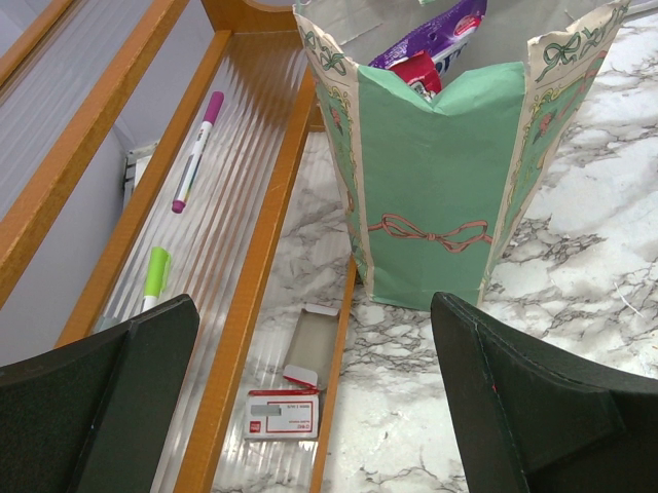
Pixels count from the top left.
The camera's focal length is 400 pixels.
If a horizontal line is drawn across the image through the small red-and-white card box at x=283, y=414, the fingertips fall above it.
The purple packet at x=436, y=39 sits 10.0in from the gripper's fingertips.
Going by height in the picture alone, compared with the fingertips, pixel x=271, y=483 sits lower.
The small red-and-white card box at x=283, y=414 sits 10.1in from the gripper's fingertips.
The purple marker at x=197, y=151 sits 10.3in from the gripper's fingertips.
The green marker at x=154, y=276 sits 7.7in from the gripper's fingertips.
